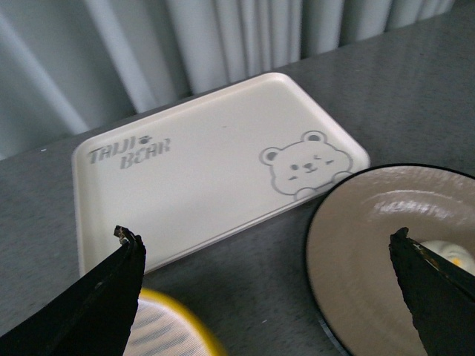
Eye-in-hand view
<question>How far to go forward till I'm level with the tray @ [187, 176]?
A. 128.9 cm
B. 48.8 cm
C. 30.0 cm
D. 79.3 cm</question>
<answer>C. 30.0 cm</answer>
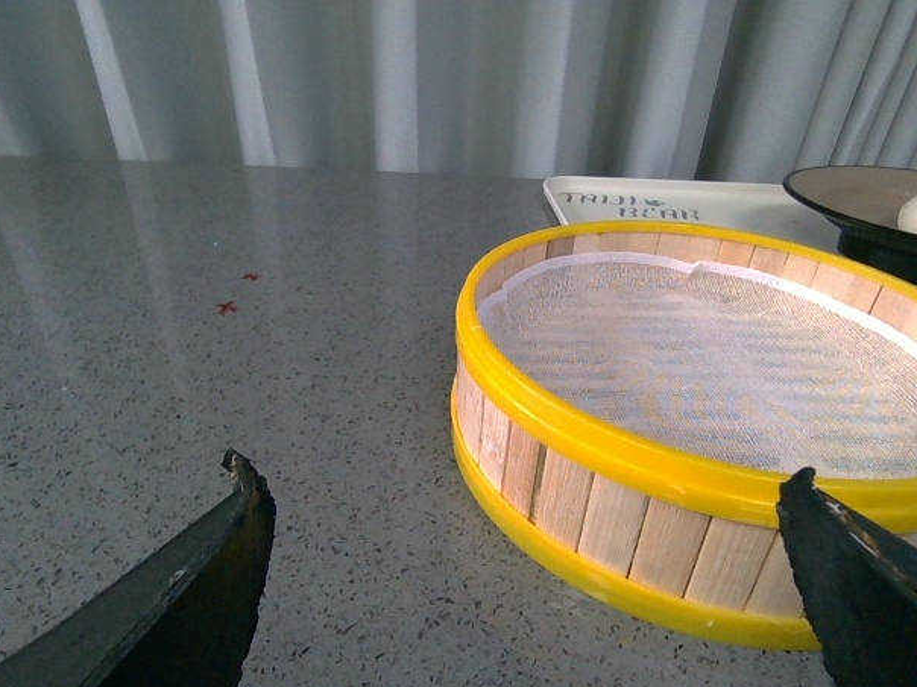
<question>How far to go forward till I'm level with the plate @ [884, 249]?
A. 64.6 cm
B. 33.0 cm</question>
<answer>B. 33.0 cm</answer>
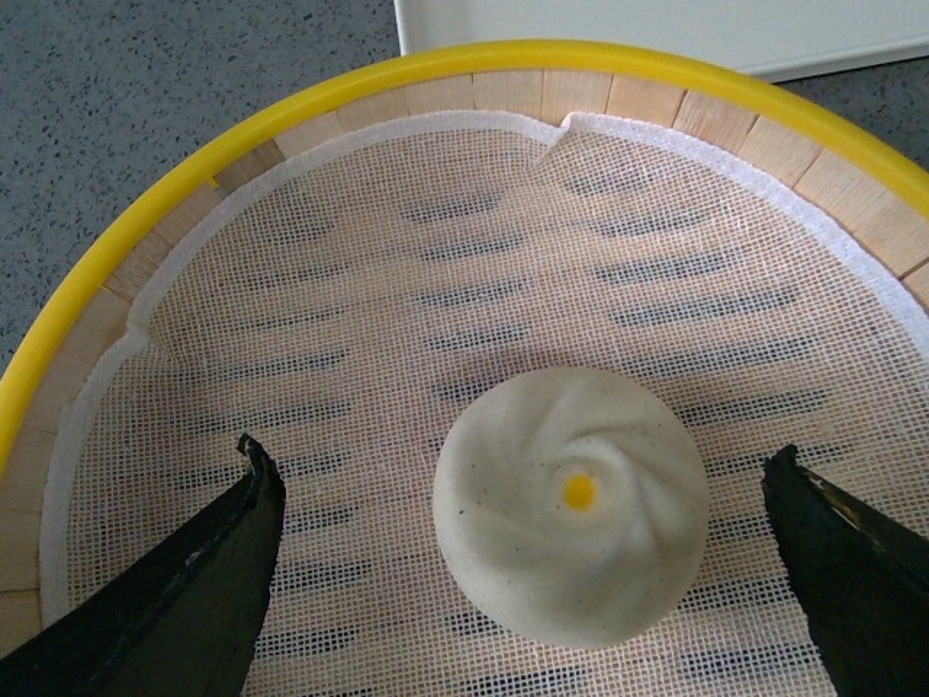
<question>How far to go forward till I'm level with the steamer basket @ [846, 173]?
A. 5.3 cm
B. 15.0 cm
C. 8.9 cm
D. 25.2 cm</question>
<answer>A. 5.3 cm</answer>
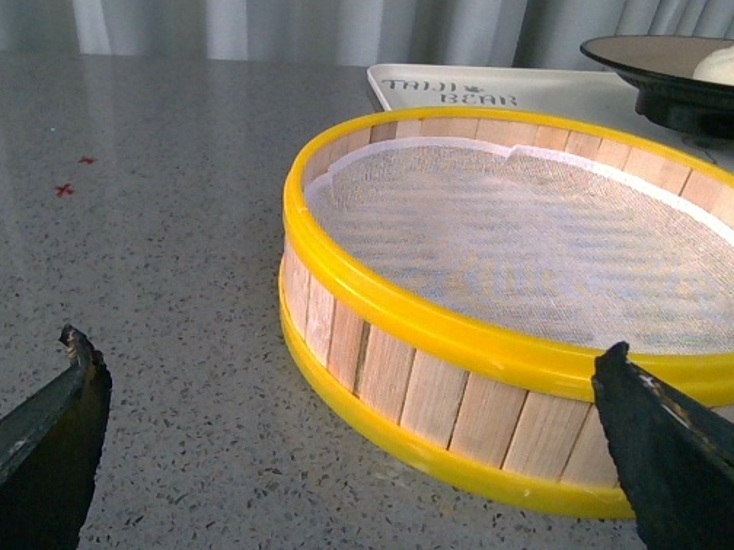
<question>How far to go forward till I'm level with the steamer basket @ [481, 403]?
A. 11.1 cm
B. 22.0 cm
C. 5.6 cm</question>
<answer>C. 5.6 cm</answer>
